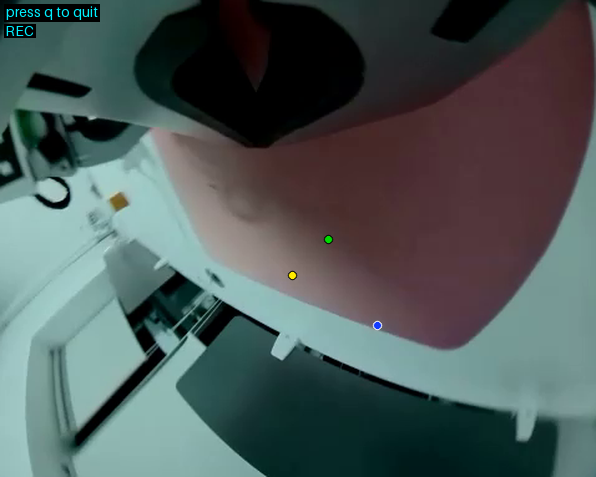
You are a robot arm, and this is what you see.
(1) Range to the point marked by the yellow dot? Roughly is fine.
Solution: Approximately 23 cm
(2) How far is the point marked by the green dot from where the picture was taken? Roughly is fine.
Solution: Approximately 17 cm
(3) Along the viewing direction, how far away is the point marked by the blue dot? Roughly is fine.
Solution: Approximately 21 cm
